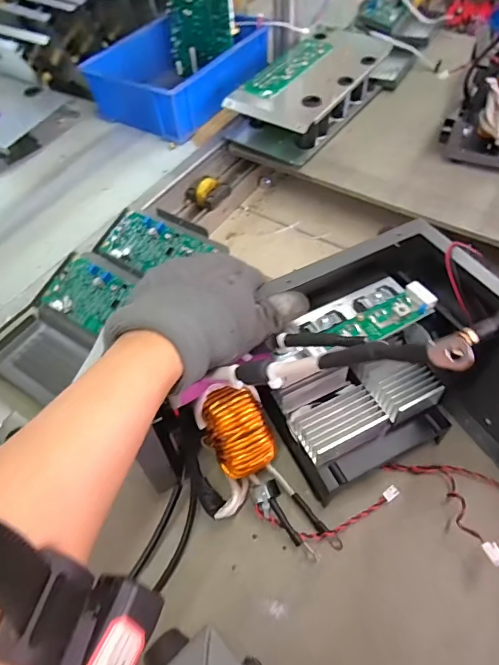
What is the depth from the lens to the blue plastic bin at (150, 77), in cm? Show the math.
Edge pixels: (106, 119), (265, 27)
Real span across the view ≈ 32.5 cm
Span in pixels = sqrt((265 - 106)^2 + (119 - 27)^2) = 184 px
Focal length ≈ 430 px
Distance from the camera = focal length * real span / span in pixels = 430 * 32.5 / 184 = 76.0 cm
